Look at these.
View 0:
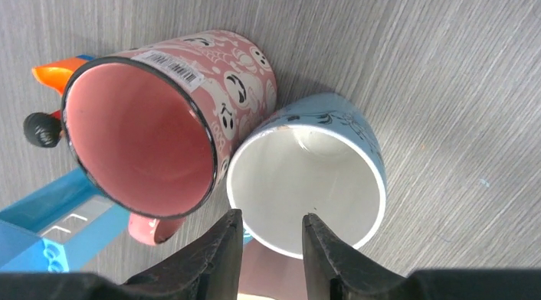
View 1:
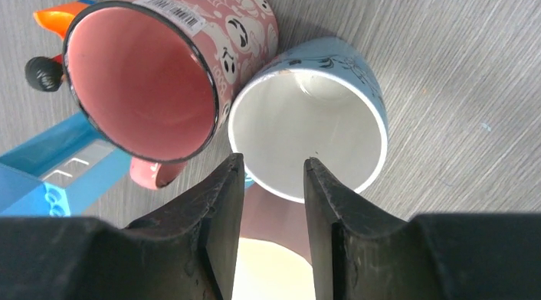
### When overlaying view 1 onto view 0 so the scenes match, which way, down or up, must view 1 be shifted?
down

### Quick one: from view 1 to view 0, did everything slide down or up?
down

